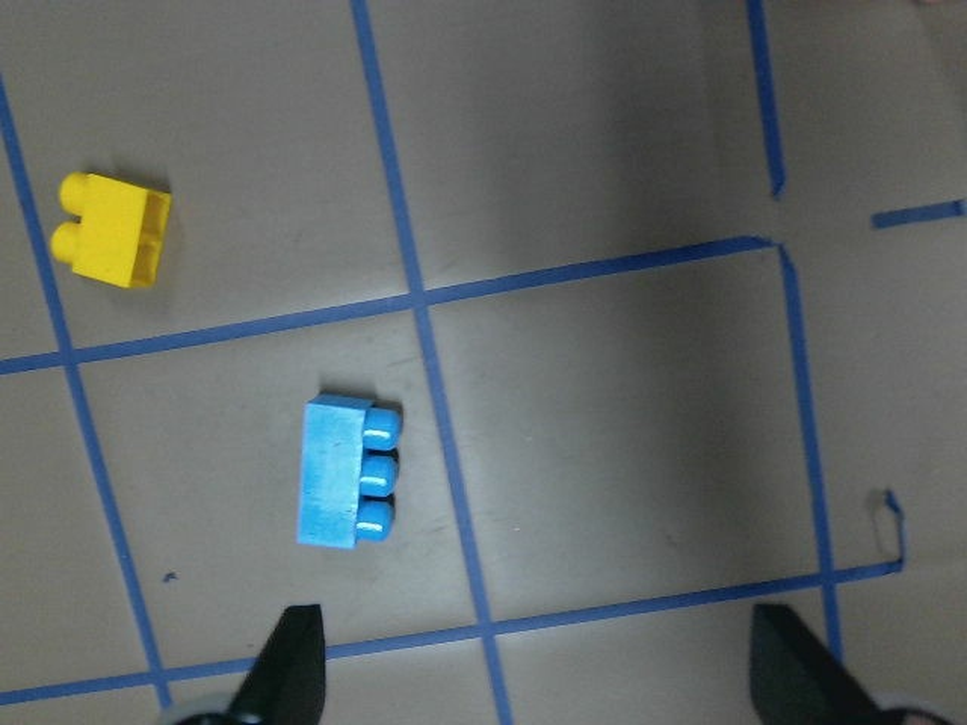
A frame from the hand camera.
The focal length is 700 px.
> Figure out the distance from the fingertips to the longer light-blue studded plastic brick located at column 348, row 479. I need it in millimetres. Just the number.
296
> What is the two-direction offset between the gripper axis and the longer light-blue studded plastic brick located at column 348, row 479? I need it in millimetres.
left 100, down 44
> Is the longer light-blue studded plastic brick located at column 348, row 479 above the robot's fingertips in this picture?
yes
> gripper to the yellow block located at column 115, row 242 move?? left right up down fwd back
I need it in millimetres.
left 239, up 104, forward 277
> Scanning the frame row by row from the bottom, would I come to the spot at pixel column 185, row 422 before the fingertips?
no
